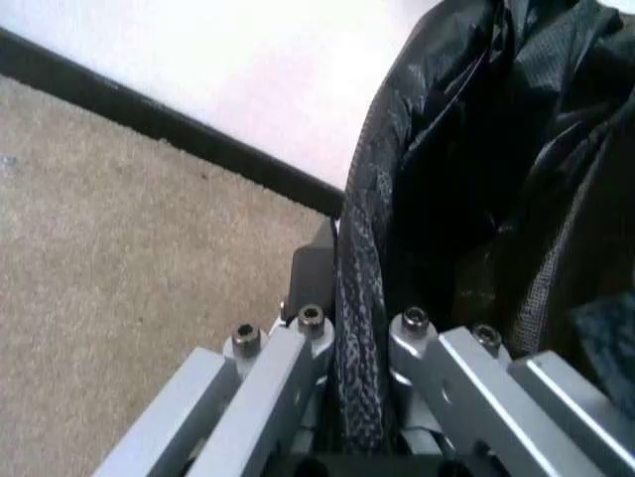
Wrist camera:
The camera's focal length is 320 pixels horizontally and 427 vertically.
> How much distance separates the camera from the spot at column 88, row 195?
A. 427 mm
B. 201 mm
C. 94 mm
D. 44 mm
A
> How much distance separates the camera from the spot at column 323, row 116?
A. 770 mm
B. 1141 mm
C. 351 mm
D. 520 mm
D
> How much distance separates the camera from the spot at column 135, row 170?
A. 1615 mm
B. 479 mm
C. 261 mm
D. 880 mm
B
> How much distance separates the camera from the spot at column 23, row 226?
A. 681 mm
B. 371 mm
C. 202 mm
B
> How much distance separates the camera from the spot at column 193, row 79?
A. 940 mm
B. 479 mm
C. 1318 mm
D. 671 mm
B
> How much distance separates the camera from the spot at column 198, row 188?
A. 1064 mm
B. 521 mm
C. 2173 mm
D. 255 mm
B
